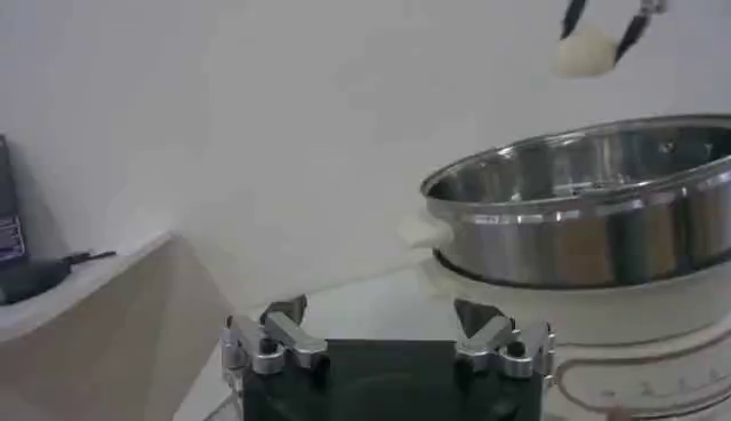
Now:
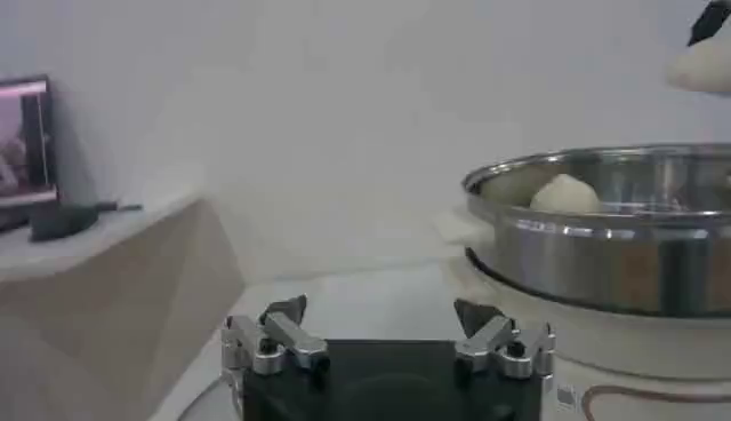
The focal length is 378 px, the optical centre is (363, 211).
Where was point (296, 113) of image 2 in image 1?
[260, 139]
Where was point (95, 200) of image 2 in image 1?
[66, 253]
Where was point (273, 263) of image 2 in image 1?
[257, 289]
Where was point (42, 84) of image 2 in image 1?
[1, 143]
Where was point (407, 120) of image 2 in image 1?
[368, 131]
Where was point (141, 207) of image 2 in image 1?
[115, 253]
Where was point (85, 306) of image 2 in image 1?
[69, 361]
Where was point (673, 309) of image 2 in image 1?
[623, 278]
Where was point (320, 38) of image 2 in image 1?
[273, 63]
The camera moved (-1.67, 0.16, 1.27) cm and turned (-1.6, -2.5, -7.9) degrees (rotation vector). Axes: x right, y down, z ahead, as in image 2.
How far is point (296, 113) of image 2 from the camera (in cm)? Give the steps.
Match in image 1: (260, 139)
Lens distortion: small
Without the rotation = (260, 139) rotated by (1.6, 2.5, 7.9) degrees = (288, 117)
Parallax in x = 288 - 296 = -8 px, too small to triangulate
Estimated depth ≈ 68.7 cm
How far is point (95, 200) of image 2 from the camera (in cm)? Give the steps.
Match in image 1: (66, 253)
Lens distortion: small
Without the rotation = (66, 253) rotated by (1.6, 2.5, 7.9) degrees = (90, 203)
Parallax in x = 90 - 95 = -5 px, too small to triangulate
Estimated depth ≈ 76.6 cm
